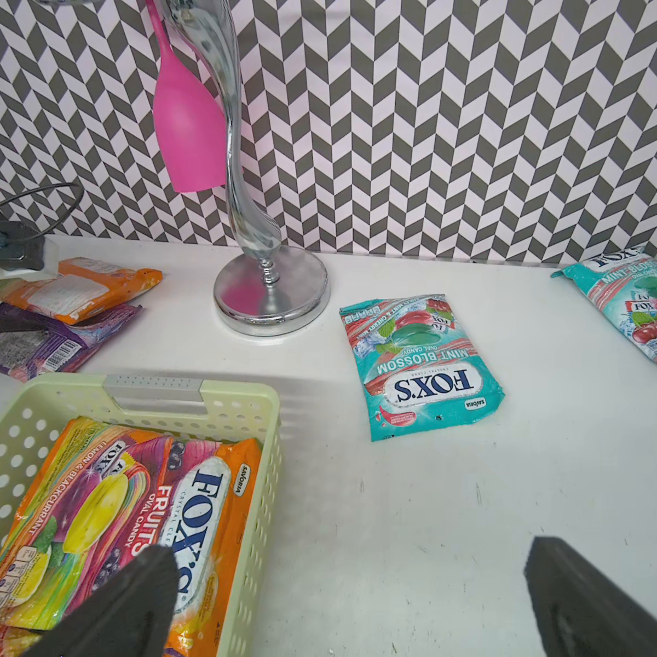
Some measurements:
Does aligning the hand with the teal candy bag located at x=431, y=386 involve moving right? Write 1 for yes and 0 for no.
1
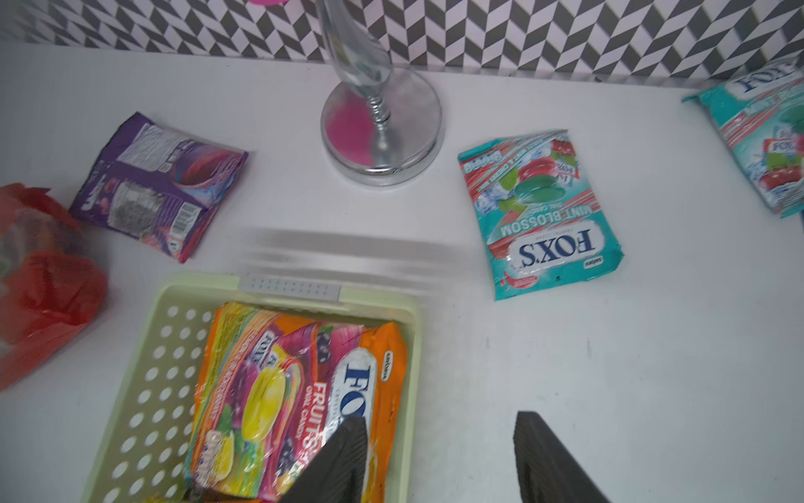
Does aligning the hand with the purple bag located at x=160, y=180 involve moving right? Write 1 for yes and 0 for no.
0
